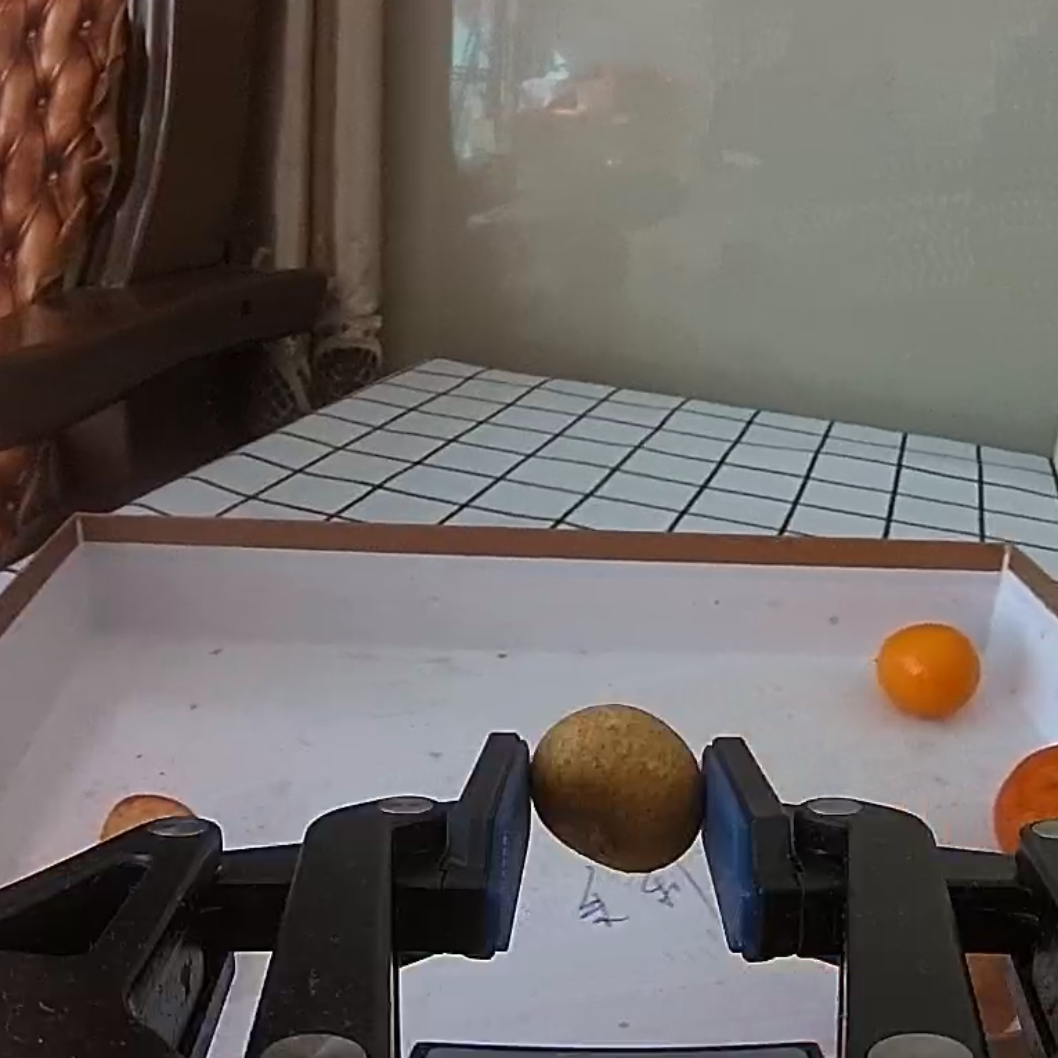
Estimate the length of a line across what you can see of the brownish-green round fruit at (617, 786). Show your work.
Real size ~ 2.3 cm
Endpoints: (617, 704), (617, 870)
Size in pixels = 870 - 704 = 166 px
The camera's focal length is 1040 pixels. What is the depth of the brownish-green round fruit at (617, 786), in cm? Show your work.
Depth = focal length * real size / size in pixels = 1040 * 2.3 / 166 = 14.4 cm
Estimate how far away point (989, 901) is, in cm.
8.9
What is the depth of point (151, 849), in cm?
8.7
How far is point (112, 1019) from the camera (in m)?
0.060
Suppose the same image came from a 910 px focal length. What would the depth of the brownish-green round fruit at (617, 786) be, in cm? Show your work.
Depth = focal length * real size / size in pixels = 910 * 2.3 / 166 = 12.6 cm
